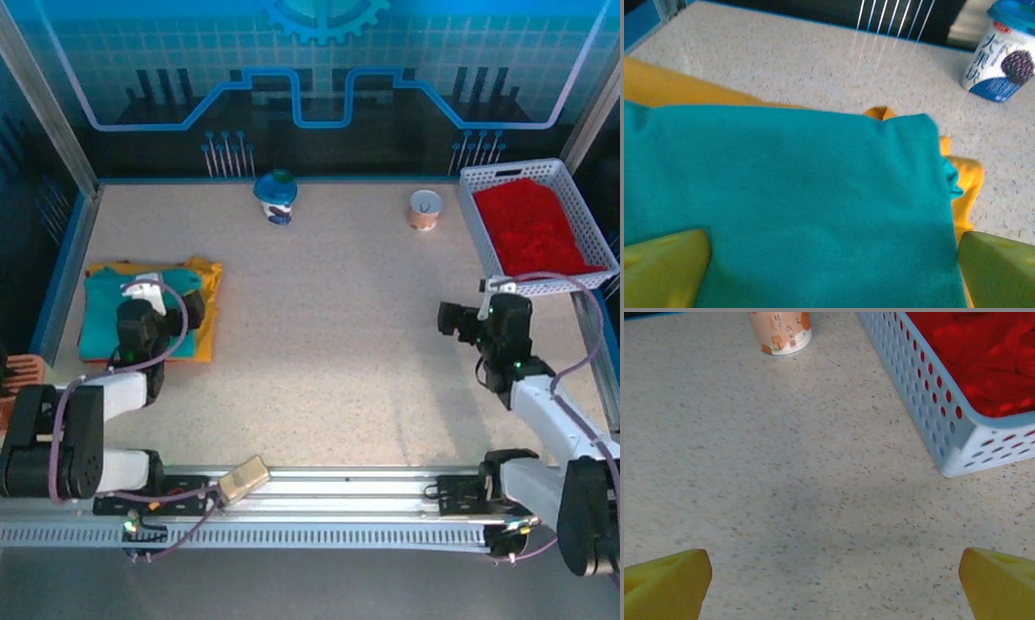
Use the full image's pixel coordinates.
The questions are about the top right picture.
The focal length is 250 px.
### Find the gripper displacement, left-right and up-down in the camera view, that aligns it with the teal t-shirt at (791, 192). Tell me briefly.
Roughly 0.016 m left and 0.015 m up.

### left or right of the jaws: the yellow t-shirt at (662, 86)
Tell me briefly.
The answer is left.

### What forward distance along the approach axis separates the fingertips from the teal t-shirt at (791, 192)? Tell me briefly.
0.012 m or so.

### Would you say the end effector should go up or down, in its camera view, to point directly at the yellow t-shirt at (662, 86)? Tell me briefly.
Looks like up.

